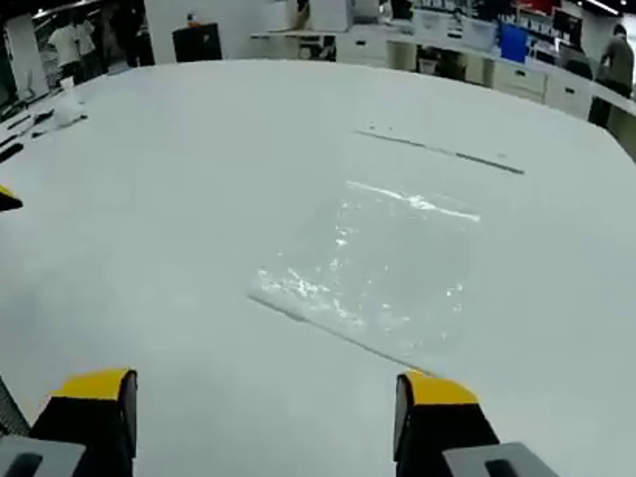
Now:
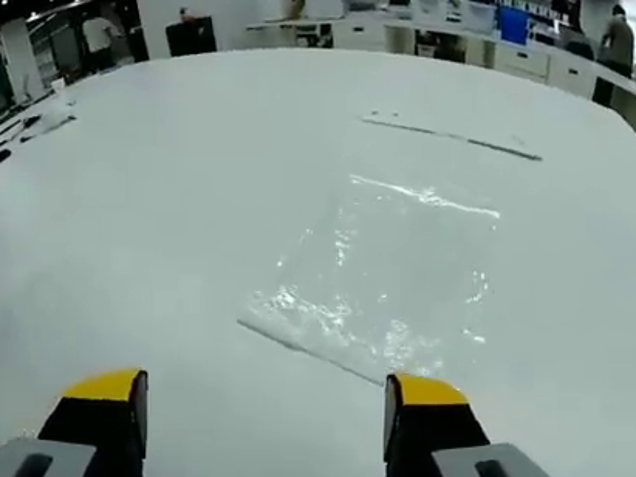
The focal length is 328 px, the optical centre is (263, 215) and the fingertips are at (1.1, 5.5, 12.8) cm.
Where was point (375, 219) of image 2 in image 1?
[368, 219]
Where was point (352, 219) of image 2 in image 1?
[347, 218]
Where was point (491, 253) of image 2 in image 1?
[475, 256]
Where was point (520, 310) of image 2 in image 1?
[499, 303]
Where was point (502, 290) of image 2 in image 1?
[482, 285]
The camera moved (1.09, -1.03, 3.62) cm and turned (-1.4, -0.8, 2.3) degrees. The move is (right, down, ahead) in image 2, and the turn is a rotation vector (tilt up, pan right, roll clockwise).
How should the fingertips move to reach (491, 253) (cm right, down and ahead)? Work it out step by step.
Match in image 1: (475, 256)
Lens distortion: too large to triangulate
Depth: about 23.2 cm
Right of the camera: about 19.7 cm
Down from the camera: about 3.2 cm
From the fingertips = (right, down, depth) - fingertips = (19.7, 3.2, 23.2) - (1.1, 5.5, 12.8) = (18.6, -2.3, 10.4) cm
Between the fingers? no
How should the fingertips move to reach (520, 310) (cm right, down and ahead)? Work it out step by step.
Match in image 1: (499, 303)
Lens distortion: too large to triangulate
Depth: about 18.2 cm
Right of the camera: about 19.3 cm
Down from the camera: about 7.1 cm
From the fingertips = (right, down, depth) - fingertips = (19.3, 7.1, 18.2) - (1.1, 5.5, 12.8) = (18.2, 1.6, 5.4) cm
Between the fingers? no
